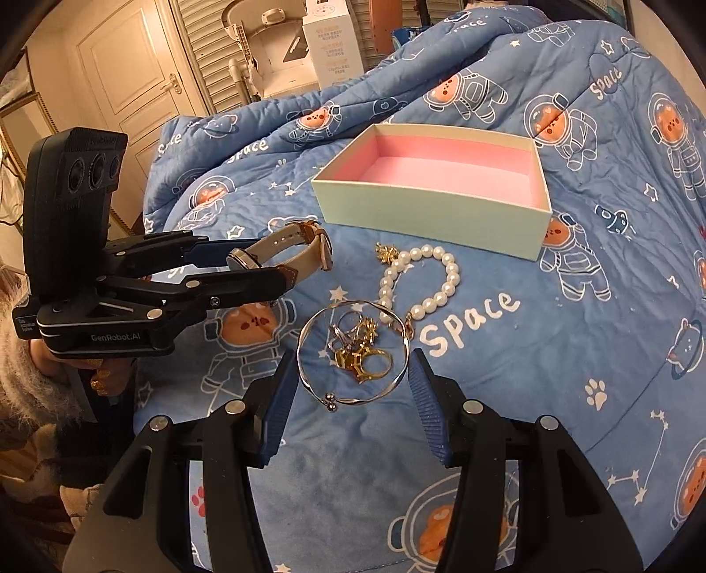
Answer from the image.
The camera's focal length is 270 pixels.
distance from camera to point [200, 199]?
About 33.5 cm.
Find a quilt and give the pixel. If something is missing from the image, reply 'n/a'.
[573, 353]
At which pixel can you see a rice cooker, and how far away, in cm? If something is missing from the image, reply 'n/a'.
n/a
